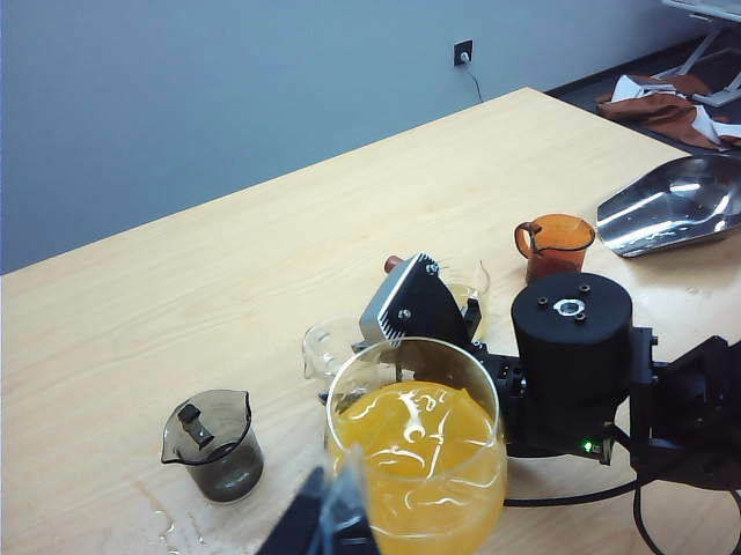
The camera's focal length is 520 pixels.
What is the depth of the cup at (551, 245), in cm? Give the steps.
Real span ~ 7.4 cm
Edge pixels: (520, 253), (594, 235)
Span in the image = sqrt((594 - 520)**2 + (253 - 235)**2) = 76 px
Distance = focal length * real span / span in the image = 520 * 7.4 / 76 = 50.6 cm
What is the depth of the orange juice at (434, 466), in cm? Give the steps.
Real span ~ 5.7 cm
Edge pixels: (367, 493), (501, 440)
Span in the image = sqrt((501 - 367)**2 + (493 - 440)**2) = 144 px
Distance = focal length * real span / span in the image = 520 * 5.7 / 144 = 20.6 cm
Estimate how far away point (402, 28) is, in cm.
197.9
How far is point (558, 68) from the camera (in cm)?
257.7
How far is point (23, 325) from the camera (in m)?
0.540
